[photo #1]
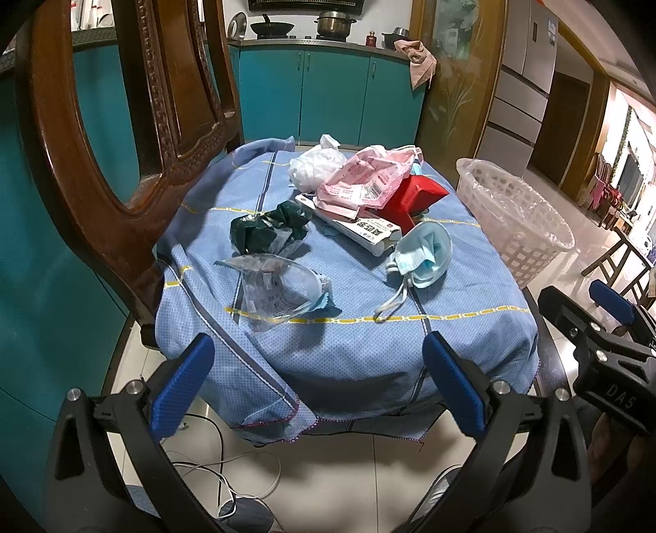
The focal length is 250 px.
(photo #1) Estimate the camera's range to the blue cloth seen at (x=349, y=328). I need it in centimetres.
The camera is separated from the blue cloth seen at (x=349, y=328) by 20.4 cm.

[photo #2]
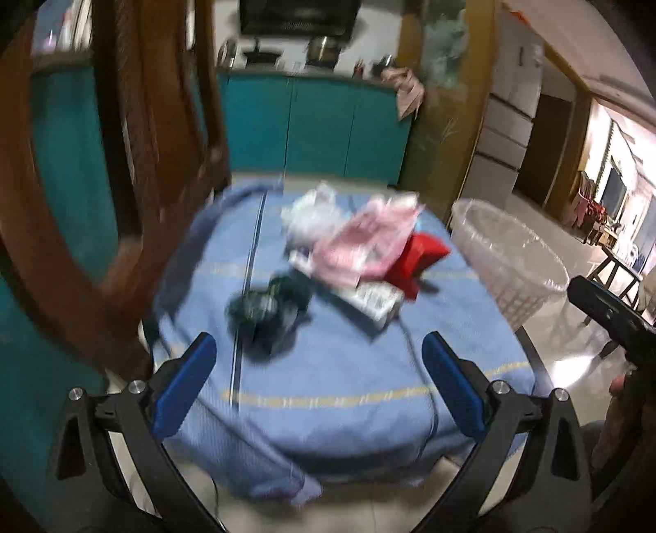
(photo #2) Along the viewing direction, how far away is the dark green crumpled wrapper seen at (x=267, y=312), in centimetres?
The estimated depth of the dark green crumpled wrapper seen at (x=267, y=312) from the camera is 19.6 cm.

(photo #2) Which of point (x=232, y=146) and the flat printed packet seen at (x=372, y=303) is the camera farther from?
Comparing how far point (x=232, y=146) and the flat printed packet seen at (x=372, y=303) are from the camera, the farther is point (x=232, y=146).

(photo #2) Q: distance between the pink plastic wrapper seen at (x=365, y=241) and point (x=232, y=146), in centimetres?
Going straight from the pink plastic wrapper seen at (x=365, y=241) to point (x=232, y=146) covers 161.6 cm.

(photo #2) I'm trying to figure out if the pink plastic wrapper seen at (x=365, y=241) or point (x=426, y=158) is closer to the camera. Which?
The nearer to the camera, of the pink plastic wrapper seen at (x=365, y=241) and point (x=426, y=158), is the pink plastic wrapper seen at (x=365, y=241).

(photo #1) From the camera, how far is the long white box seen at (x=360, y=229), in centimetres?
The long white box seen at (x=360, y=229) sits 25.3 cm from the camera.

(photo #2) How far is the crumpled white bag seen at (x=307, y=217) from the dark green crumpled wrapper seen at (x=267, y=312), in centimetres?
A straight line from the crumpled white bag seen at (x=307, y=217) to the dark green crumpled wrapper seen at (x=267, y=312) would be 14.3 cm long.

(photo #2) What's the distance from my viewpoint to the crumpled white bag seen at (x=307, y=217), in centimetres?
The estimated depth of the crumpled white bag seen at (x=307, y=217) from the camera is 30.0 cm.

